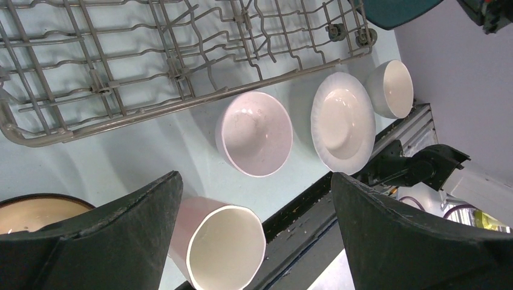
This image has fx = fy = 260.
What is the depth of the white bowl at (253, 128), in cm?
35.3
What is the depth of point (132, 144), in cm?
29.6
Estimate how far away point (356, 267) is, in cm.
11.1
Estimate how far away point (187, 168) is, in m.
0.333
